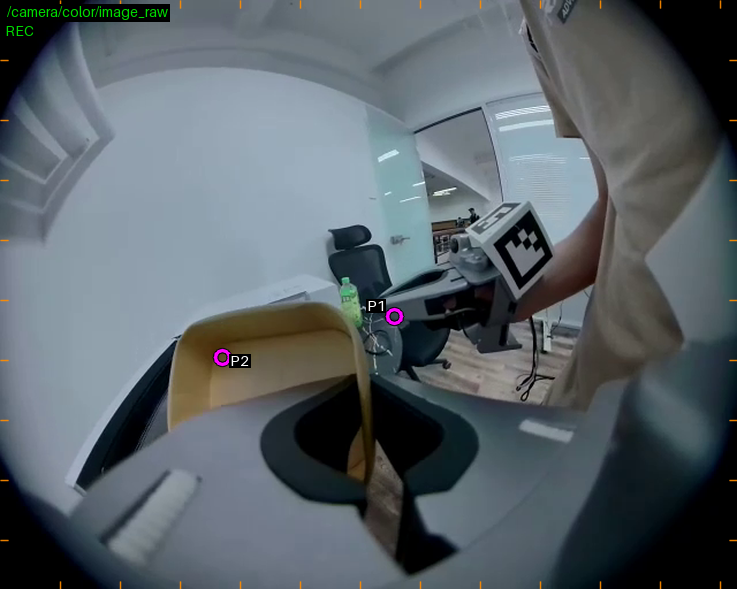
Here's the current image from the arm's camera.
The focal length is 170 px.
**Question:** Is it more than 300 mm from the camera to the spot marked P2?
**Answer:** no

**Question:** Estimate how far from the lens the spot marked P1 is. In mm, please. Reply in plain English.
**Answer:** It's about 196 mm away.

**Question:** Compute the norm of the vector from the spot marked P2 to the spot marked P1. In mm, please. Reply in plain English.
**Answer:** Approximately 185 mm.

